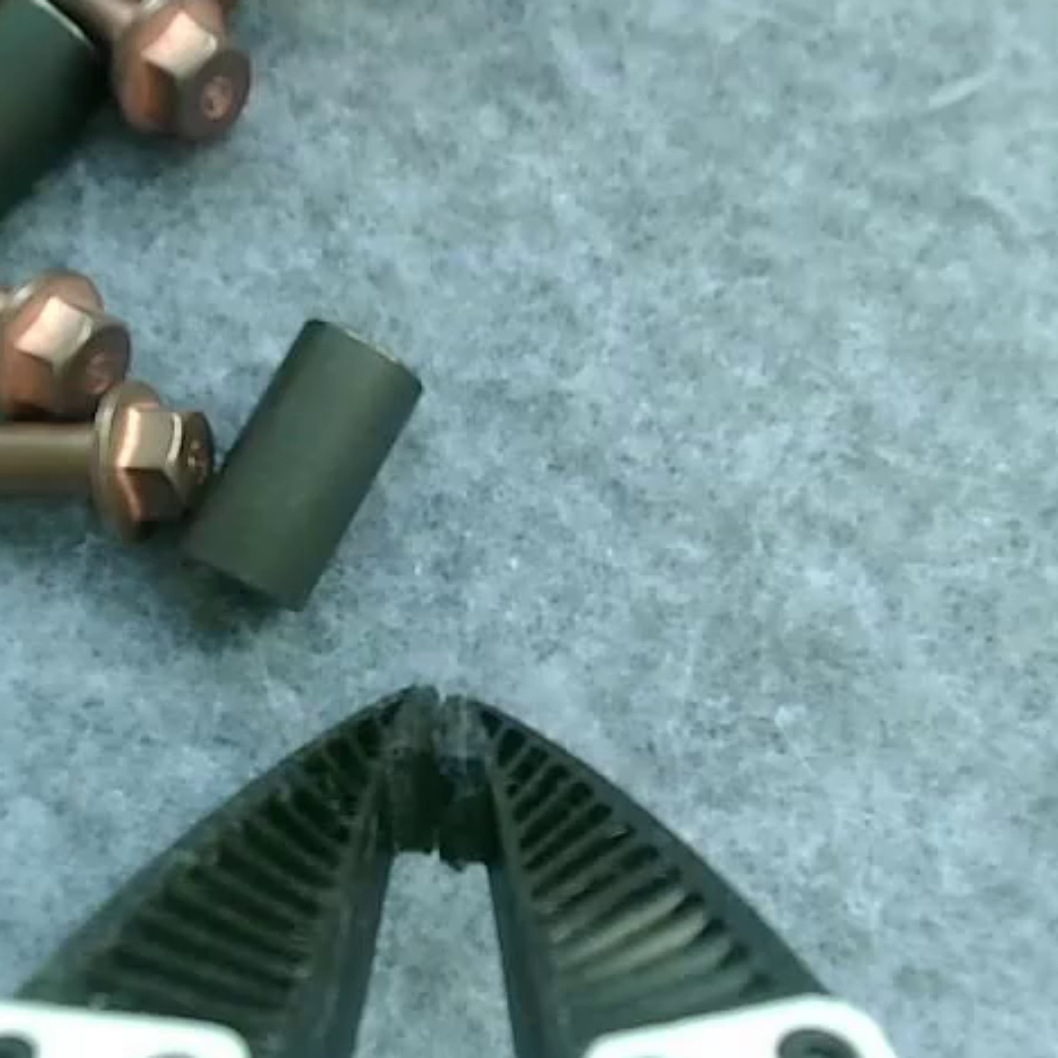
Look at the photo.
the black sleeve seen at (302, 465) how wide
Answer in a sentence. I'd say 1.7 cm.
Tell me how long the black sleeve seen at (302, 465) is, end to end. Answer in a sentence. It's about 3.3 cm long.
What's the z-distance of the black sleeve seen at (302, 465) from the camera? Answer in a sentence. I'd say 12.4 cm.
